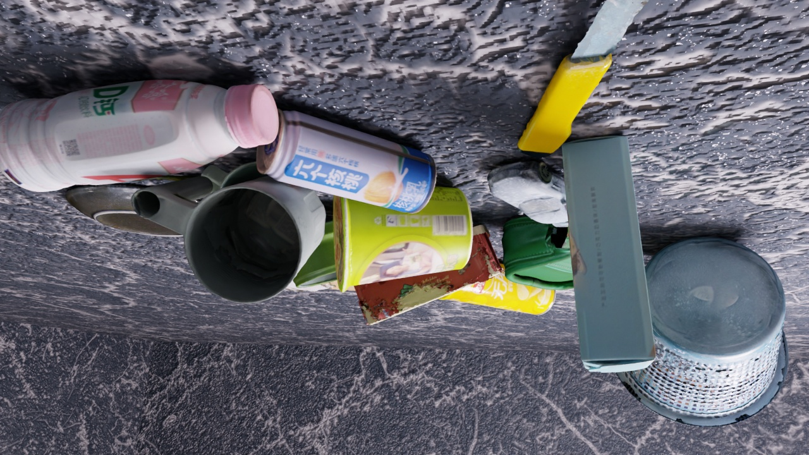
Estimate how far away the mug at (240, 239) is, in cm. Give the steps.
Opposite edges: (139, 212), (319, 197)
Real size parallel to the image plane ≈ 13.9 cm
Size in pixels = √((319 - 139)² + (212 - 197)²) = 181 px
Focal length ≈ 580 px
Distance = focal length × real size / size in pixels = 580 × 13.9 / 181 = 44.5 cm
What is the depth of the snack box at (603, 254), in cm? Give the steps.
Opposite edges: (592, 139), (619, 371)
Real size parallel to the image plane ≈ 18.3 cm
Size in pixels = √((619 - 592)² + (371 - 139)²) = 234 px
Distance = focal length × real size / size in pixels = 580 × 18.3 / 234 = 45.4 cm
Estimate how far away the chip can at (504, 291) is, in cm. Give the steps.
Opposite edges: (456, 290), (552, 306)
Real size parallel to the image plane ≈ 14.5 cm
Size in pixels = √((552 - 456)² + (306 - 290)²) = 97 px
Distance = focal length × real size / size in pixels = 580 × 14.5 / 97 = 86.7 cm
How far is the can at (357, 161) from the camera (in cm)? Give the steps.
Opposite edges: (258, 146), (429, 200)
Real size parallel to the image plane ≈ 14.1 cm
Size in pixels = √((429 - 258)² + (200 - 146)²) = 179 px
Distance = focal length × real size / size in pixels = 580 × 14.1 / 179 = 45.7 cm
